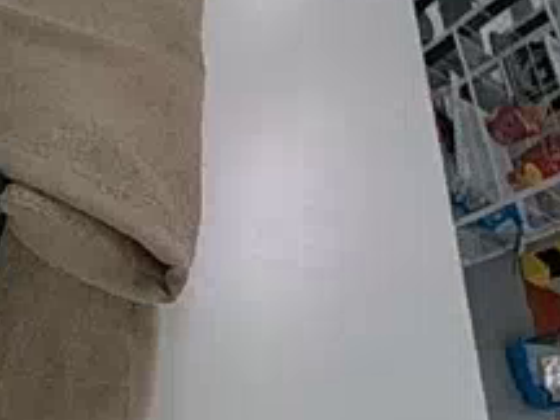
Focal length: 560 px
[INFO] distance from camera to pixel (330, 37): 23.4 in
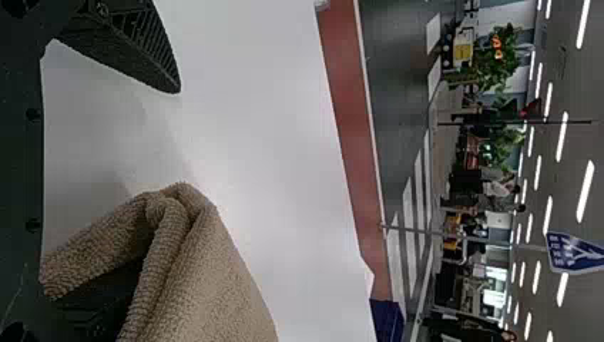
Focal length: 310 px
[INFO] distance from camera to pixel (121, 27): 4.9 in
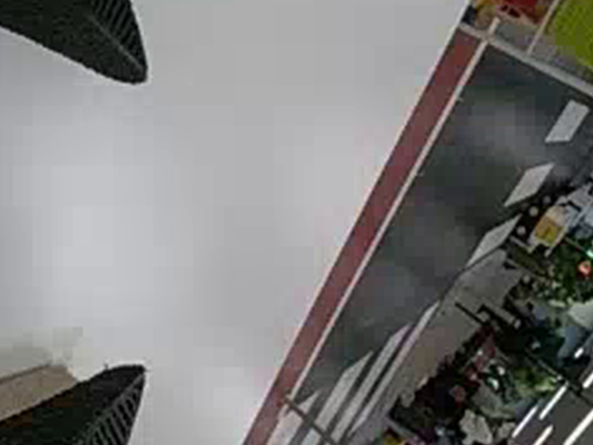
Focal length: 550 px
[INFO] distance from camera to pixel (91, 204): 12.1 in
